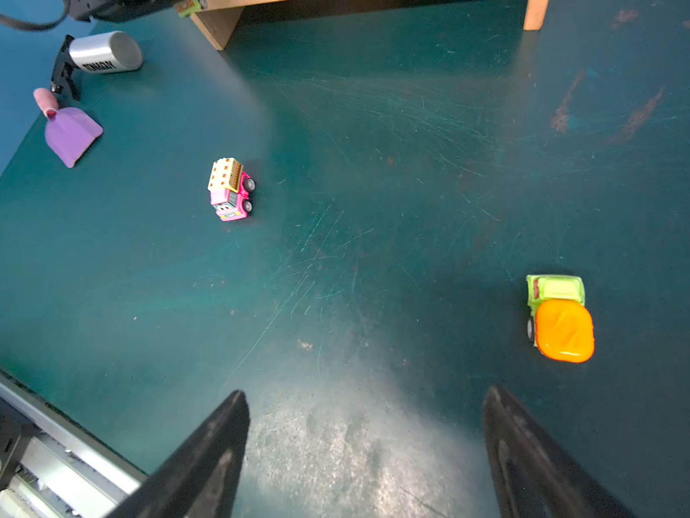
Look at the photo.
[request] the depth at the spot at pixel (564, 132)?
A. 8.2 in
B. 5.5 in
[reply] A.
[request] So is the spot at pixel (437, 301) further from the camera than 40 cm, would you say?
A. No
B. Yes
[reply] A.
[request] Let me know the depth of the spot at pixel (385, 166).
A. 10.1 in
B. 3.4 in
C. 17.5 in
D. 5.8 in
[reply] A.
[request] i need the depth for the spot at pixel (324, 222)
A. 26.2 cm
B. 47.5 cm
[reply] A.
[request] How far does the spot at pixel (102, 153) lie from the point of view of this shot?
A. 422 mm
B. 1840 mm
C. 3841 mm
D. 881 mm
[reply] A.
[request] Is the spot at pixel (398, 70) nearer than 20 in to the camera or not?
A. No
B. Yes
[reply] B.
